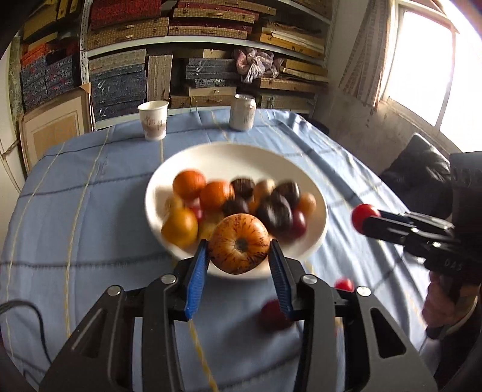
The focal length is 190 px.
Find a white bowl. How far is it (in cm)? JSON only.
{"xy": [220, 161], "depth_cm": 32.7}
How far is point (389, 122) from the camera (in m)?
0.97
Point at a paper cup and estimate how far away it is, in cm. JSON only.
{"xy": [153, 112], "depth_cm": 33.4}
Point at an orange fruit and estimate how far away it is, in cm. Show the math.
Pixel: (188, 184)
Endpoints: (180, 197), (197, 170)
Apparent size = √((197 - 180)² + (197 - 170)²) = 32 px
Actual size ≈ 4.1 cm
Depth = focal length · actual size / apparent size = 190 · 4.1 / 32 = 24.3 cm
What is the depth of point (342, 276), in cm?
20.6
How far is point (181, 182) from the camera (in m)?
0.23
